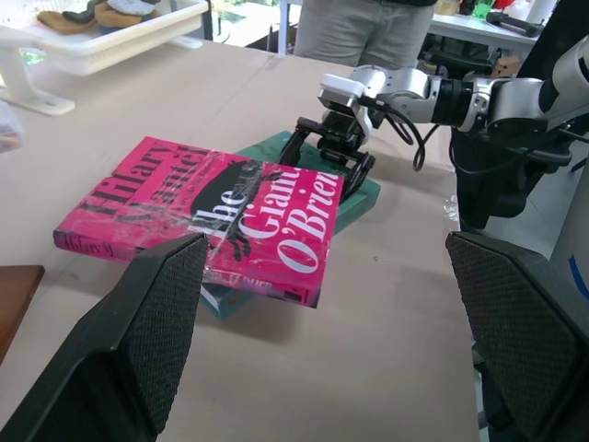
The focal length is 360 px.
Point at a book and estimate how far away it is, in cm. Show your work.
Position in the image: (267, 215)
Edges: (96, 188), (329, 242)
Size in the image = sqrt((329 - 96)^2 + (242 - 188)^2) = 239 px
Physical size ≈ 21.1 cm
Depth = focal length * physical size / size in the image = 360 * 21.1 / 239 = 31.8 cm
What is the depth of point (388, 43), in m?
0.99
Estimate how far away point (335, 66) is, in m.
0.80
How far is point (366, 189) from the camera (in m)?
0.43
